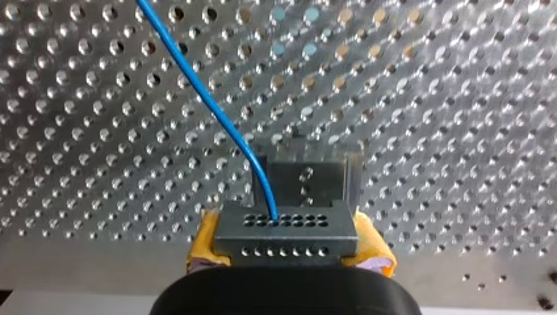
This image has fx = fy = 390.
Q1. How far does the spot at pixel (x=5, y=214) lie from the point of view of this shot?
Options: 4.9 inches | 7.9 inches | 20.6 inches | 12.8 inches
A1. 12.8 inches

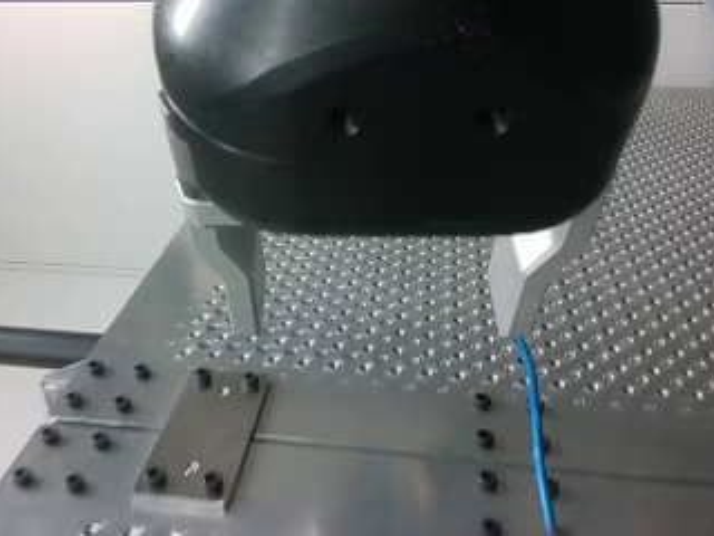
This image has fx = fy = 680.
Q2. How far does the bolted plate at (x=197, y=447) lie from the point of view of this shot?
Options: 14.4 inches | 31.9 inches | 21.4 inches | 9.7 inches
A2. 14.4 inches

